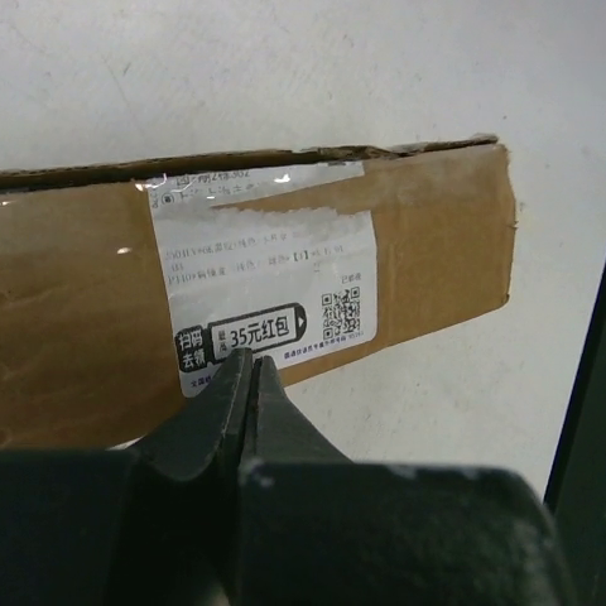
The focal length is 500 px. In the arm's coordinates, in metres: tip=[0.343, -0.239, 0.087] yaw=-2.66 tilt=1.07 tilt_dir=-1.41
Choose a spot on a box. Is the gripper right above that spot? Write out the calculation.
Box: pixel (20, 328)
Where the gripper would land: (175, 362)
Gap right in the image ≈ -0.063 m
Gap up in the image ≈ 0.009 m
Image right, in the arm's axes = (cos(yaw), sin(yaw)) = (cos(-2.66), sin(-2.66)) = (-0.886, -0.463)
Image up, in the arm's axes = (-sin(yaw), cos(yaw)) = (0.463, -0.886)
Move = gap right · image right + gap up · image up = -0.063 · (-0.886, -0.463) + 0.009 · (0.463, -0.886) = (0.060, 0.021) m
Goal = tip + move = (0.343, -0.239) + (0.060, 0.021) = (0.403, -0.218) m
Length of the move = √(0.060² + 0.021²) = 0.064 m
Lined up (within 0.02 m)? 0.064 ≥ 0.02, so no
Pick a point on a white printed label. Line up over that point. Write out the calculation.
White printed label: pixel (280, 284)
Where the gripper would land: (175, 362)
Gap right in the image ≈ 0.008 m
Gap up in the image ≈ 0.025 m
Image right, in the arm's axes = (cos(yaw), sin(yaw)) = (cos(-2.66), sin(-2.66)) = (-0.886, -0.463)
Image up, in the arm's axes = (-sin(yaw), cos(yaw)) = (0.463, -0.886)
Move = gap right · image right + gap up · image up = 0.008 · (-0.886, -0.463) + 0.025 · (0.463, -0.886) = (0.004, -0.026) m
Goal = tip + move = (0.343, -0.239) + (0.004, -0.026) = (0.347, -0.265) m
Length of the move = √(0.004² + (-0.026)²) = 0.026 m
Lined up before moving (within 0.02 m)? 0.026 ≥ 0.02, so no
